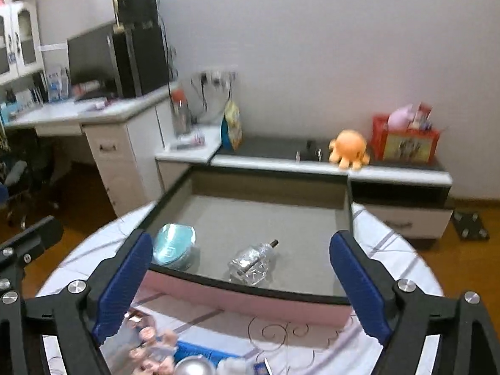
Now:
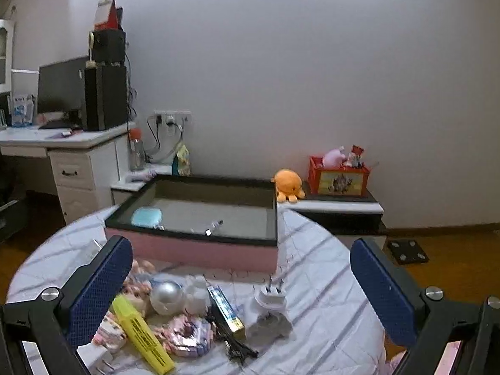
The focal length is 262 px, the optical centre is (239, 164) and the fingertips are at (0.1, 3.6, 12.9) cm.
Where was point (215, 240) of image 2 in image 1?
[265, 295]
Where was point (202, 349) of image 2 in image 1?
out of view
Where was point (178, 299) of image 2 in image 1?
out of view
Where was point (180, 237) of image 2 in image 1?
[219, 287]
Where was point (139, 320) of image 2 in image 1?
out of view
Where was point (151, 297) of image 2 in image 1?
out of view
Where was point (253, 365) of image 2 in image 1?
out of view
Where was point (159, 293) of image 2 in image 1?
out of view
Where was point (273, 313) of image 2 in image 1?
out of view
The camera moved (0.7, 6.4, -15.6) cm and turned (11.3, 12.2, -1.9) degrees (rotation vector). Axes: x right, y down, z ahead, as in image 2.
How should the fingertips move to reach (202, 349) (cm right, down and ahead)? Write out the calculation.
Match in image 1: out of view, so can't triangulate
Depth by eye ≈ 22.0 cm
Right of the camera ≈ -3.8 cm
Down from the camera ≈ 19.2 cm
Offset = (right, down, depth) − fingertips = (-3.8, 19.2, 22.0) − (0.1, 3.6, 12.9) = (-3.9, 15.6, 9.1) cm
Is that point where the fingertips would close? no
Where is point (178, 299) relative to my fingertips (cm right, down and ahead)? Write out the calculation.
Match in image 1: out of view, so can't triangulate
Depth by eye ≈ 26.5 cm
Right of the camera ≈ -6.9 cm
Down from the camera ≈ 15.4 cm
Offset = (right, down, depth) − fingertips = (-6.9, 15.4, 26.5) − (0.1, 3.6, 12.9) = (-7.0, 11.8, 13.6) cm
Is that point where the fingertips would close? no
